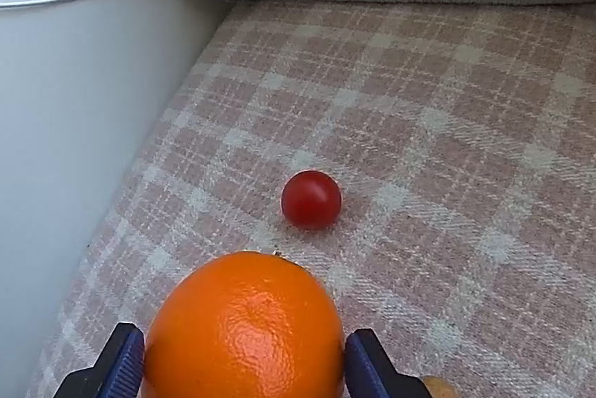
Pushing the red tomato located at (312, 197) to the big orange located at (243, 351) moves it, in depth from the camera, closer
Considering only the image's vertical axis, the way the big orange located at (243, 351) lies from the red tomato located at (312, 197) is down.
